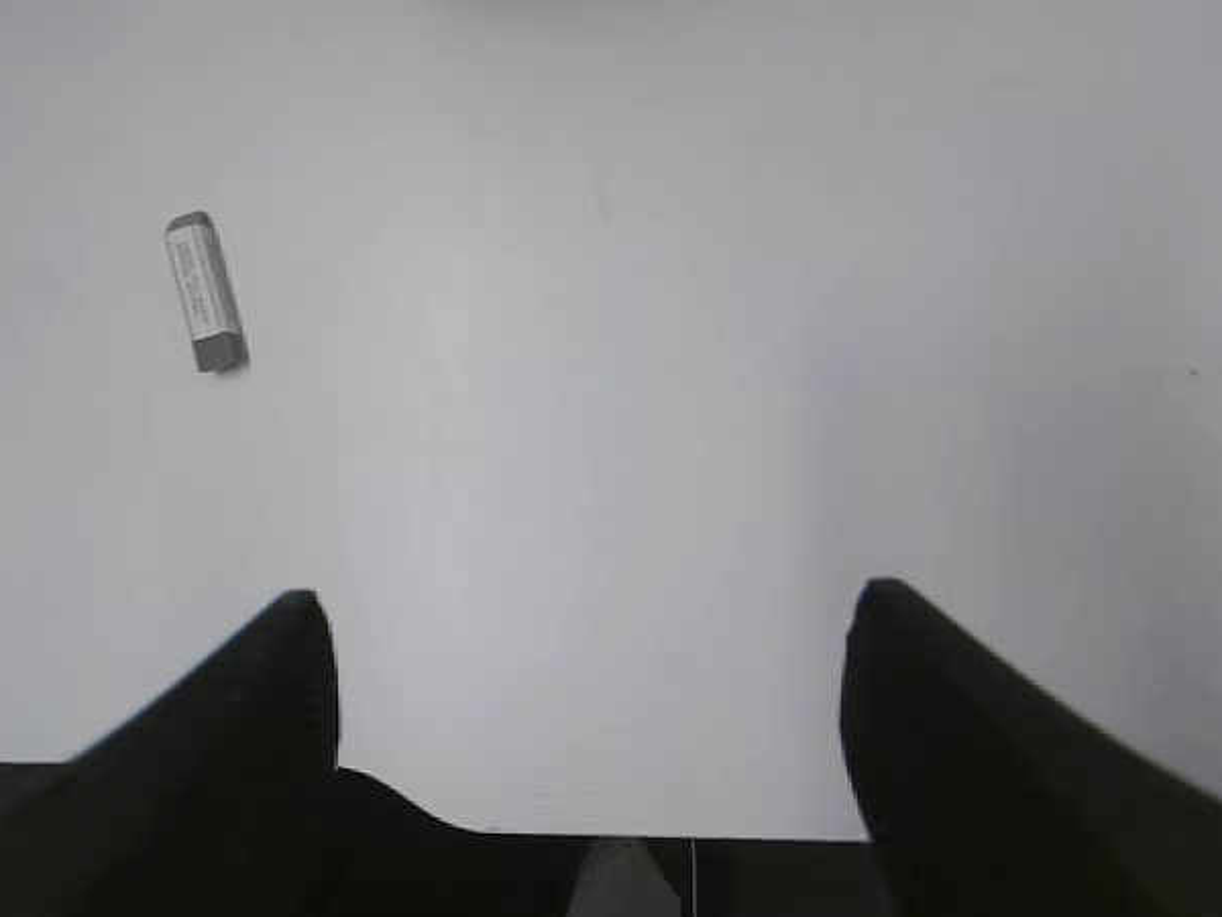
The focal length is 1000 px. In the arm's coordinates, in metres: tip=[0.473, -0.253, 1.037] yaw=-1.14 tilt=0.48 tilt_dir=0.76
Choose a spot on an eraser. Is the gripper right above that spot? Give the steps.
Eraser: pixel (202, 280)
Where the gripper would land: (695, 540)
Error right in the image ~ -0.188 m
Error up in the image ~ 0.101 m
Image right, in the arm's axes = (cos(yaw), sin(yaw)) = (cos(-1.14), sin(-1.14)) = (0.418, -0.909)
Image up, in the arm's axes = (-sin(yaw), cos(yaw)) = (0.909, 0.418)
Move = error right * image right + error up * image up = -0.188 * (0.418, -0.909) + 0.101 * (0.909, 0.418) = (0.013, 0.213) m
Goal = tip + move = (0.473, -0.253) + (0.013, 0.213) = (0.486, -0.040) m
Length of the move = sqrt(0.013**2 + 0.213**2) = 0.213 m
Lined up (within 0.02 m)? 0.213 >= 0.02, so no
